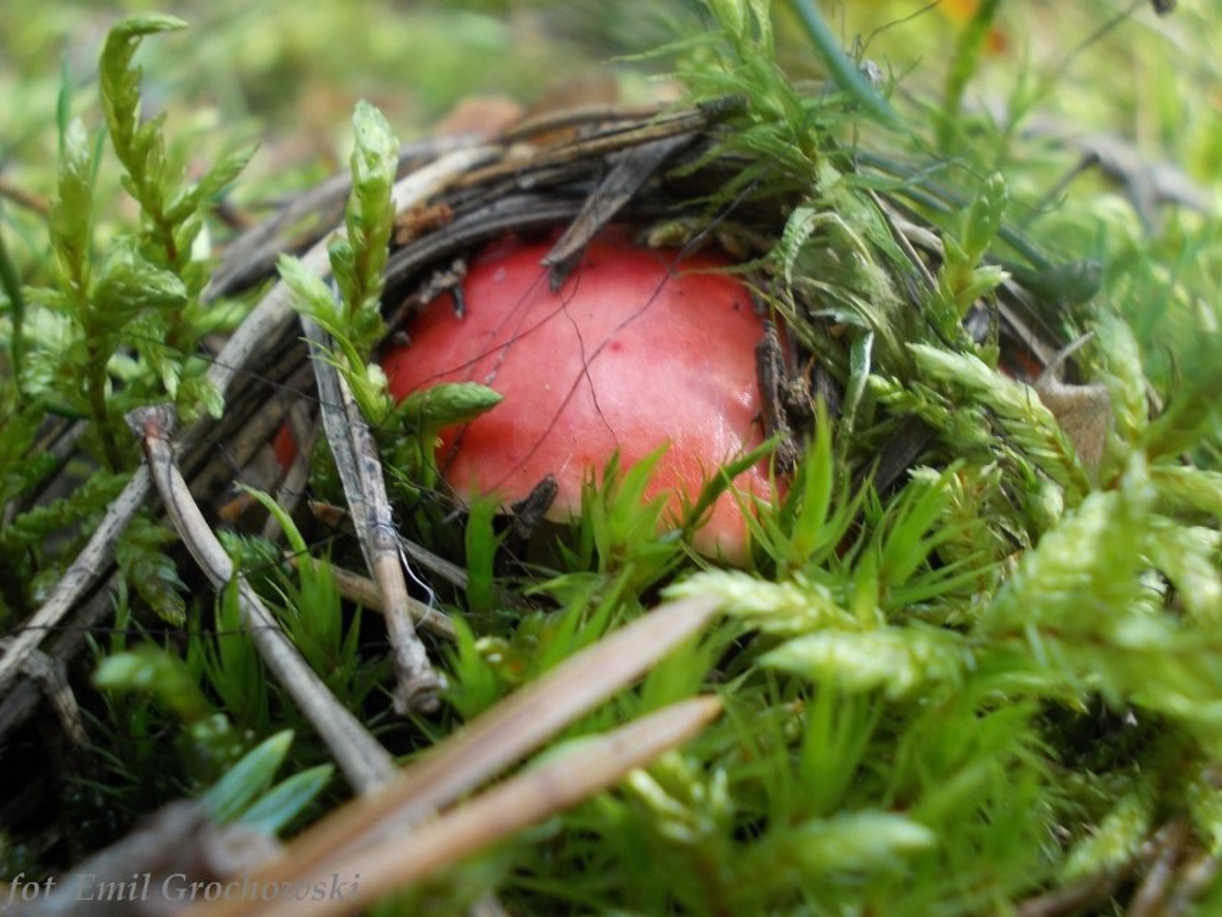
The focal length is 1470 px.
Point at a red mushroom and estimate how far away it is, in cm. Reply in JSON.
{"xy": [595, 375], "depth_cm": 13.2}
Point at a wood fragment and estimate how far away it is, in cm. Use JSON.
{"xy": [373, 525], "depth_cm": 12.7}
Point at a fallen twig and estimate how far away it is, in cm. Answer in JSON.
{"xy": [257, 616], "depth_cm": 12.0}
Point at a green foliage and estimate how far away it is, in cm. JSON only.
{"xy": [357, 266], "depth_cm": 13.8}
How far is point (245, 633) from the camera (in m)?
0.12
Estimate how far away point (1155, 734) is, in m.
0.12
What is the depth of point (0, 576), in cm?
13.7
